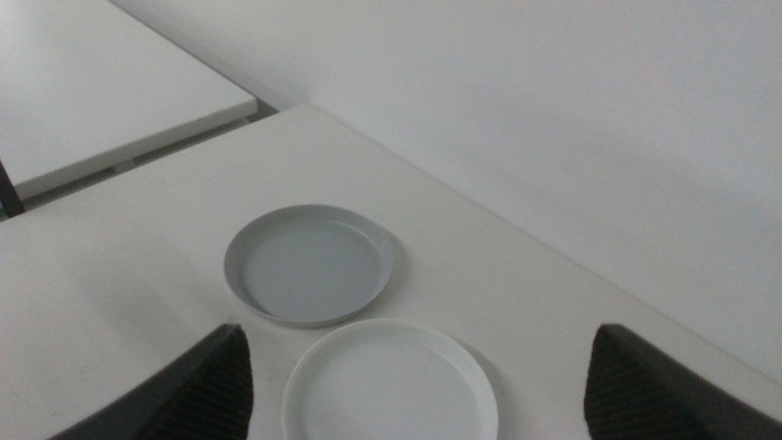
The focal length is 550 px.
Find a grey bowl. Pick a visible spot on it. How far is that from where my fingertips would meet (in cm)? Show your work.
Where the fingertips would meet: at (422, 366), depth: about 11.9 cm
Grey bowl: at (309, 264), depth: about 62.4 cm
Ahead = object depth - fingertip depth = 62.4 - 11.9 = 50.5 cm
Right of the fingertips: about -9.9 cm
Down from the fingertips: about 2.0 cm
Straight-line distance = sqrt(ahead^2 + right^2 + down^2) = sqrt(50.5^2 + (-9.9)^2 + 2.0^2) = 51.5 cm
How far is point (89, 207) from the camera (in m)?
0.67
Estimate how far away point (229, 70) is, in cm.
106.8
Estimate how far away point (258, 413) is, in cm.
49.3
